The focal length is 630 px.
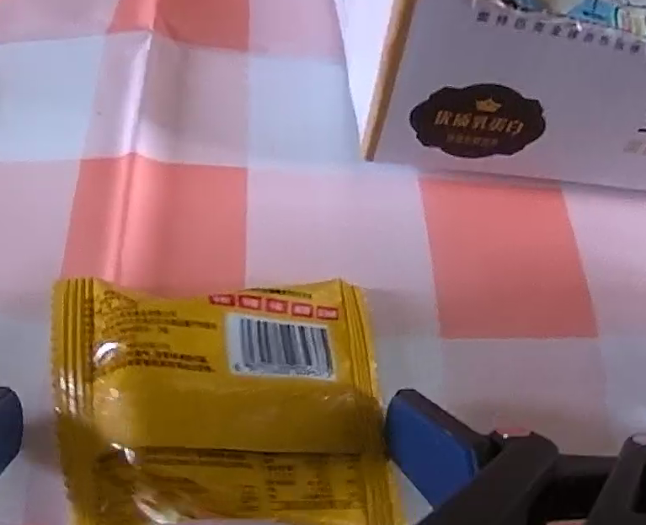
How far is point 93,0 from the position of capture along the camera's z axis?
0.224m

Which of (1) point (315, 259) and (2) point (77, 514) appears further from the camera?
(1) point (315, 259)

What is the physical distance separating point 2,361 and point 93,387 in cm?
4.0

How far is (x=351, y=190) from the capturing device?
0.638 feet

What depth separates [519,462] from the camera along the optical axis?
93mm

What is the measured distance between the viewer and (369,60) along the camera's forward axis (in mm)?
175

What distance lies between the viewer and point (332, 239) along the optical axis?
185 millimetres

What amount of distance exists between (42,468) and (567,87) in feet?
0.569

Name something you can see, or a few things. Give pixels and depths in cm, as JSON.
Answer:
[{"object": "pink-and-white checked counter", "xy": [178, 18], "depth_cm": 22.2}, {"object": "flat yellow barcoded packet", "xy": [221, 406], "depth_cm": 13.3}]

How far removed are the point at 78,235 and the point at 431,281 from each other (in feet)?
0.340

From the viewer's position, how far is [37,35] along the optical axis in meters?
0.209

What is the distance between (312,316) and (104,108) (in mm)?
102

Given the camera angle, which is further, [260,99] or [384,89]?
[260,99]

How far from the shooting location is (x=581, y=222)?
20.4 cm

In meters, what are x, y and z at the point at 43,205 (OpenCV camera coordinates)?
(-0.084, -0.017, 0.175)

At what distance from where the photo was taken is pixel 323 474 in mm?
135

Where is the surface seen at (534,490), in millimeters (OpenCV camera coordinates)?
(33, 33, 86)

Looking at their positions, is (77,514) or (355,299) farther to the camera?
(355,299)
